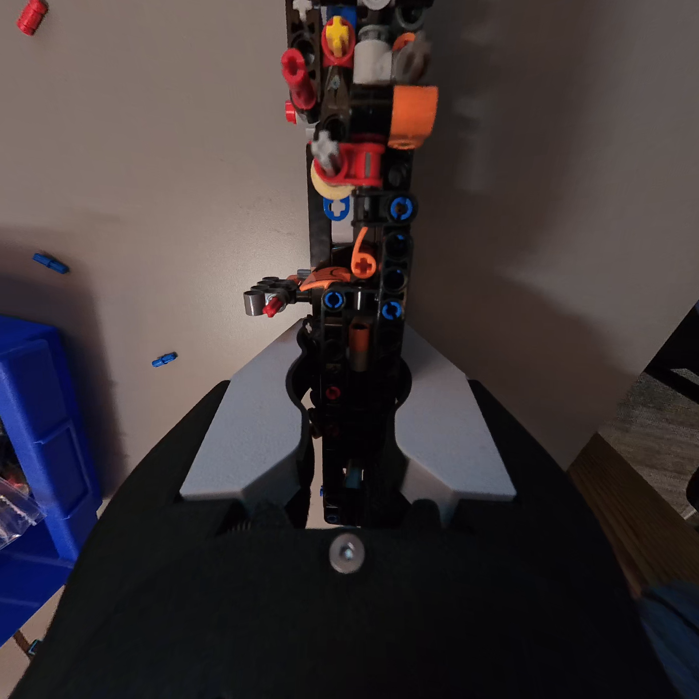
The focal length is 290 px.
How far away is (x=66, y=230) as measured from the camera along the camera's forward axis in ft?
0.56

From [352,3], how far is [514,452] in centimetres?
10.5

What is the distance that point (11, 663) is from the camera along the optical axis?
0.50m

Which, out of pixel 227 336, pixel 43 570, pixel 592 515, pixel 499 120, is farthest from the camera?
pixel 43 570

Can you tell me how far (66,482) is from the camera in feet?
0.69

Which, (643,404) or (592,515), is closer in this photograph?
(592,515)

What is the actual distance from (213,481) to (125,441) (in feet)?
0.81

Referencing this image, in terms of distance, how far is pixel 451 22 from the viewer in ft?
0.41

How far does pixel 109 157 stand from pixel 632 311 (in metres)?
0.31

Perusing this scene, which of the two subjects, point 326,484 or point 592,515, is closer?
point 592,515

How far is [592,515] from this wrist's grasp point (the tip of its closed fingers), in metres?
0.12

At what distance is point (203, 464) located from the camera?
2.66 inches

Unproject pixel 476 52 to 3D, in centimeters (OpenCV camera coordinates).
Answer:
(5.6, -13.1, 13.0)

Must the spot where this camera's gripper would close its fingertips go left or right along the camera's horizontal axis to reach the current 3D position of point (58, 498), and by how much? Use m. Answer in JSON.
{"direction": "left", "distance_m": 0.205}

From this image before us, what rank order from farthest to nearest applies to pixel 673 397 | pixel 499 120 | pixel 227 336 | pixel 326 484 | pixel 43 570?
pixel 673 397
pixel 43 570
pixel 227 336
pixel 499 120
pixel 326 484

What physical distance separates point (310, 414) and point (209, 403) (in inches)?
1.41

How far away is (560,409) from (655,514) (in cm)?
34.8

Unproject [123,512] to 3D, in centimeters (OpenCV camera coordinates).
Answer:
(-4.5, 3.3, 5.9)

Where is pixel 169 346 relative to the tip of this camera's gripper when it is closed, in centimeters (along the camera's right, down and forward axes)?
(-12.5, 1.4, 5.2)

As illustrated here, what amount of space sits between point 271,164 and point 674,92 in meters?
0.19

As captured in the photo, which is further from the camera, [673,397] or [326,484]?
[673,397]

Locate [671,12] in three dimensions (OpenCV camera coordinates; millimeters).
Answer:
(133, -140, 121)

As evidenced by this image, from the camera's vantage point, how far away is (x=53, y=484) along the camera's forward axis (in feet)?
0.66

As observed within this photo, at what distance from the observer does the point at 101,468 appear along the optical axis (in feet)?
0.86

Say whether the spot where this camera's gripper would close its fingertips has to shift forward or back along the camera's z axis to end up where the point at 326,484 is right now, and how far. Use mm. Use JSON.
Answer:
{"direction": "back", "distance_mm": 37}

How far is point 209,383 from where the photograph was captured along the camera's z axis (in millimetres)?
216

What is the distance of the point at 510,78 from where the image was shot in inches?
5.24
